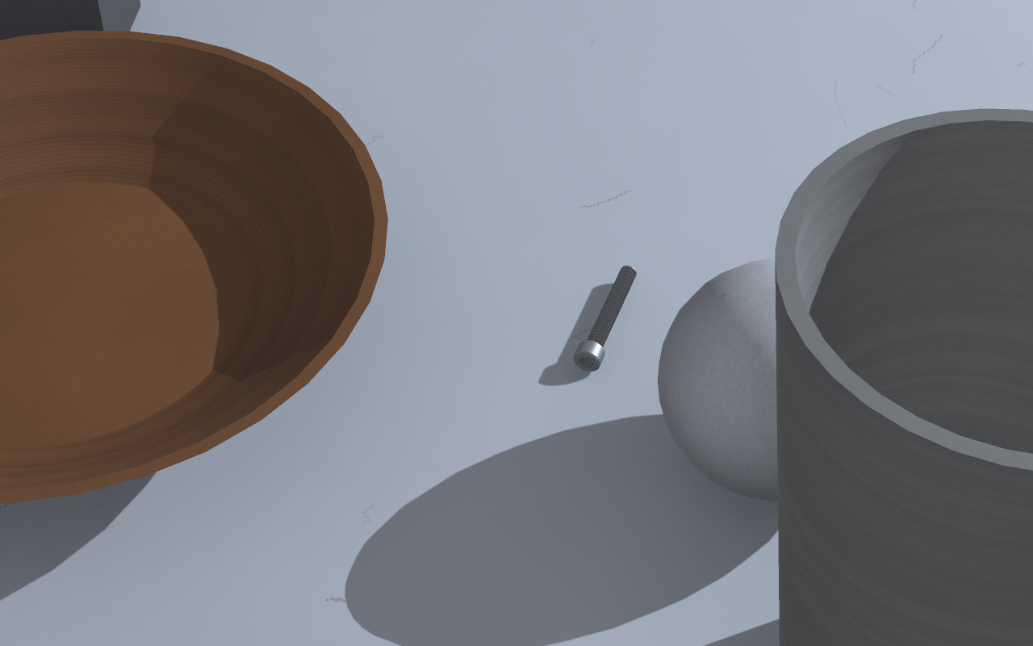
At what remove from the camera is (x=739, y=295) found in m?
0.367

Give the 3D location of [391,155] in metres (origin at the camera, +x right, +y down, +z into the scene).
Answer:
(-0.031, -0.042, 0.469)

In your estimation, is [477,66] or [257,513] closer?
[257,513]

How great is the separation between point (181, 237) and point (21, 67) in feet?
0.204

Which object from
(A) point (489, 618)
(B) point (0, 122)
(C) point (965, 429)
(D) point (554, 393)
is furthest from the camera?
(B) point (0, 122)

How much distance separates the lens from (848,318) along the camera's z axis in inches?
12.56

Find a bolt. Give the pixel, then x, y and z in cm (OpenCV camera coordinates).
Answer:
[604,322], at (2.0, 0.0, 42.1)

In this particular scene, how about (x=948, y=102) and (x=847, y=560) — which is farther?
(x=948, y=102)

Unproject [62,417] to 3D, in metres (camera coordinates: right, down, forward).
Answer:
(-0.097, 0.020, 0.403)

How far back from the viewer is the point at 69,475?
372mm

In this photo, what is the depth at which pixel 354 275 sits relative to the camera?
0.406 meters

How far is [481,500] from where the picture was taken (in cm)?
39.2

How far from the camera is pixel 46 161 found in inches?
17.99

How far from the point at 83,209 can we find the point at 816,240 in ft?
0.702

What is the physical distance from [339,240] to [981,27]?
19.5cm

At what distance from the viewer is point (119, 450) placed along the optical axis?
15.30 inches

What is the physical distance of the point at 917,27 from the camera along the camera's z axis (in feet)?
1.658

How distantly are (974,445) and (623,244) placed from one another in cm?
19.8
